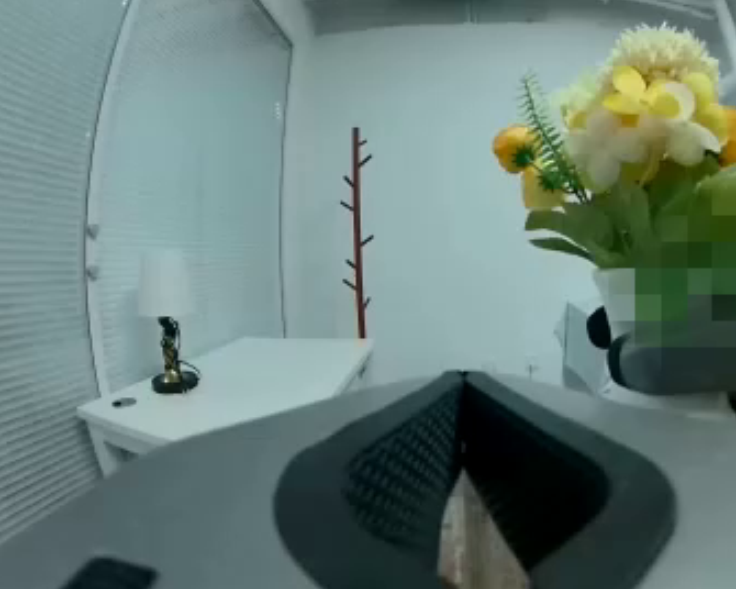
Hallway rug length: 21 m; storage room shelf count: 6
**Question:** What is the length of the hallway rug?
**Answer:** 21 m

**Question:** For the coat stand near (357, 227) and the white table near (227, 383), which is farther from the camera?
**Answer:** The coat stand

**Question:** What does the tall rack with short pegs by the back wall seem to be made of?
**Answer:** Reddish-brown wood

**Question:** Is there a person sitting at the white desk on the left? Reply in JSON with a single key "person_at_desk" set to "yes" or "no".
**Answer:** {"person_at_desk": "no"}

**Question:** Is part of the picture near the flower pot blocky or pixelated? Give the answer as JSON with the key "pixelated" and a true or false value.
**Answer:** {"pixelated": true}

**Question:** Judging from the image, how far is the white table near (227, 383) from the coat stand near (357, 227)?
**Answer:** 91 cm

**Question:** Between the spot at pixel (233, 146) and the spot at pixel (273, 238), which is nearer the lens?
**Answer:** The spot at pixel (233, 146)

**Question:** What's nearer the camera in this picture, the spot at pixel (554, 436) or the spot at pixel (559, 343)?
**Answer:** The spot at pixel (554, 436)

